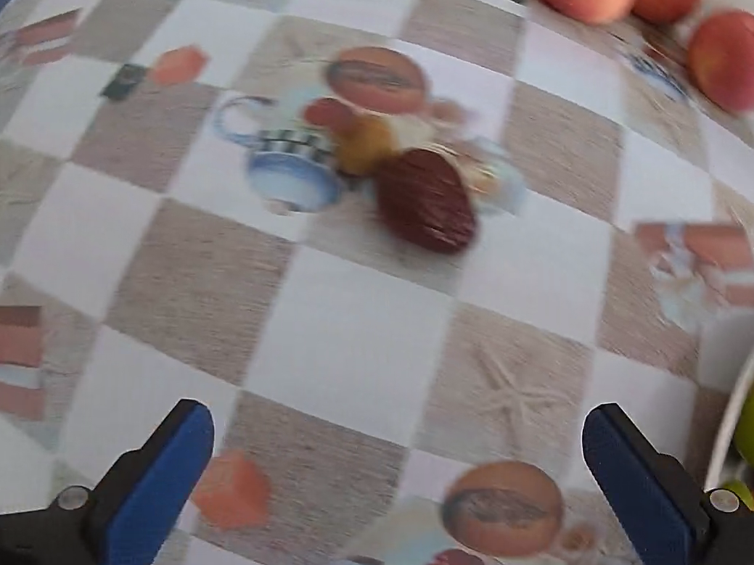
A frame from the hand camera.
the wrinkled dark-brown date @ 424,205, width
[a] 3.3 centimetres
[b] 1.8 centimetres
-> a
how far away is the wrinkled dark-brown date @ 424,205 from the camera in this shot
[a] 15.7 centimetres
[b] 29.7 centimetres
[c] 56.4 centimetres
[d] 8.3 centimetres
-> a
